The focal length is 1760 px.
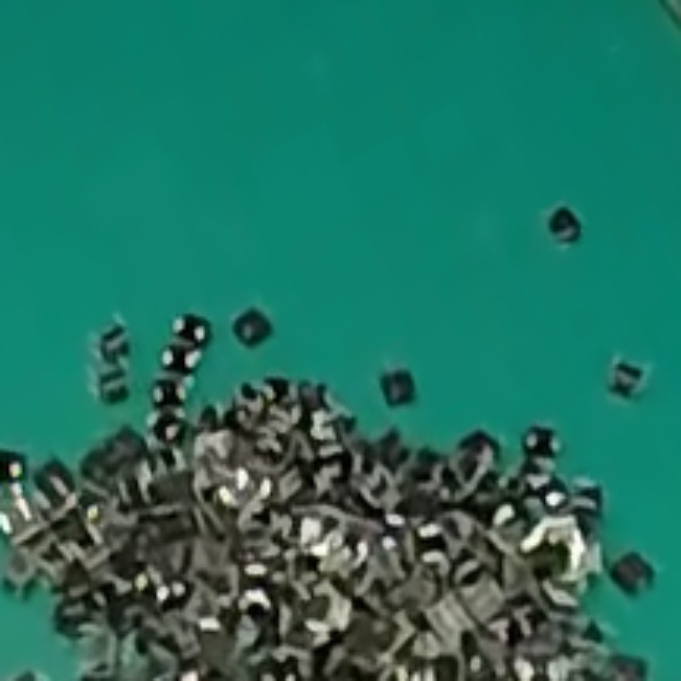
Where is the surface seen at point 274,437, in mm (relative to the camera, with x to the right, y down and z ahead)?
(-13, 18, 338)

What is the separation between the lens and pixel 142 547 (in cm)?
32.3

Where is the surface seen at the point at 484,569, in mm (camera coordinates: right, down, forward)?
(26, 41, 325)

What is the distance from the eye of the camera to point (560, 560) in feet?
1.10

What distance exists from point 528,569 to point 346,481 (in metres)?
0.04

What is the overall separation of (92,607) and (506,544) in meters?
0.08

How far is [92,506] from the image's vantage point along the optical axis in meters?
0.33

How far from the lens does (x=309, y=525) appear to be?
32.6cm

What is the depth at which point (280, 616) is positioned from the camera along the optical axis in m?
0.32

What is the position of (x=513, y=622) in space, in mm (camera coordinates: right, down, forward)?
(30, 50, 322)

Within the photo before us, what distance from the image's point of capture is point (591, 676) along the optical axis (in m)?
0.32

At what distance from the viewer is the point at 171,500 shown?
0.33 meters

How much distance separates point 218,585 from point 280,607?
12 millimetres

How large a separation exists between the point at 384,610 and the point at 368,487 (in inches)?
1.08

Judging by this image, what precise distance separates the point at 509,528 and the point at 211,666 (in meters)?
0.06

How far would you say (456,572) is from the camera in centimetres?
32.2

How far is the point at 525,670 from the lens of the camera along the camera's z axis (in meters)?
0.32

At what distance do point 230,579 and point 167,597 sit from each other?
0.039 feet
